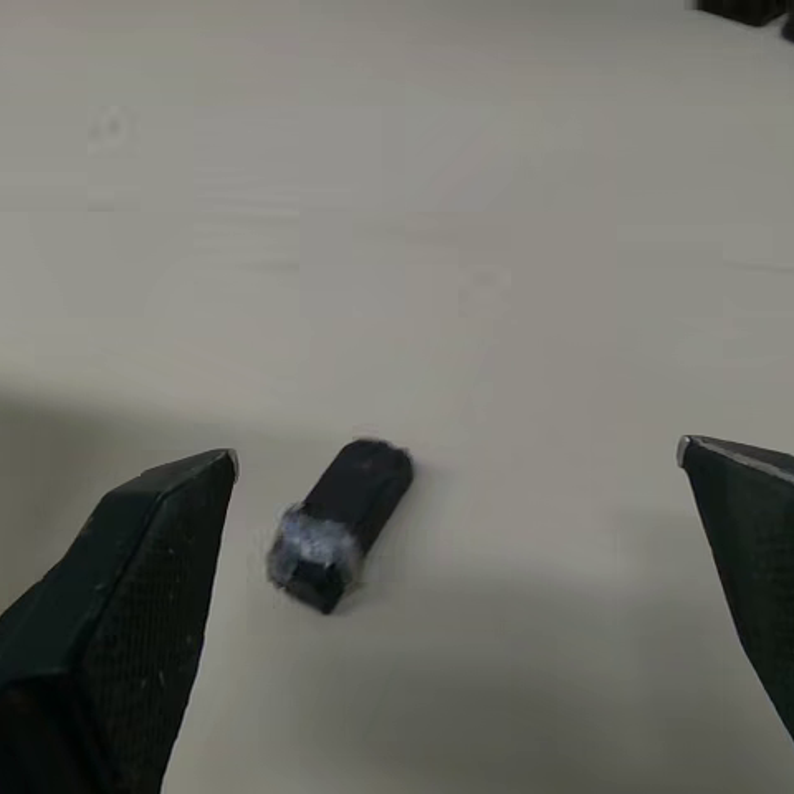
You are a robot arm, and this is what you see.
How long does the small dark block measure from end to end? (in centimeters) -> 4.2
